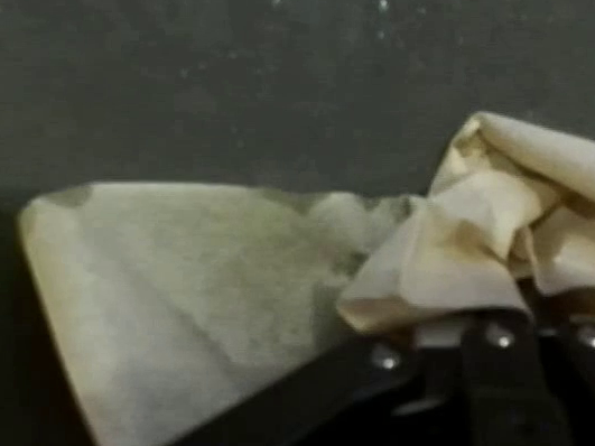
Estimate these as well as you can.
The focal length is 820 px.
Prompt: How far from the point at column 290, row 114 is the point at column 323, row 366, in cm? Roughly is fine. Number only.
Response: 6

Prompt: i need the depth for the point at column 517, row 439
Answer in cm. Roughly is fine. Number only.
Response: 9

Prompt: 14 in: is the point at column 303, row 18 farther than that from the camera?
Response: no

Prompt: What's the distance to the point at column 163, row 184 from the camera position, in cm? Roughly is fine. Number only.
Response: 16

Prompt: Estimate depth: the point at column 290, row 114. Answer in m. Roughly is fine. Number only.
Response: 0.16

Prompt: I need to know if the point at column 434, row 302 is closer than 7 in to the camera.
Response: yes

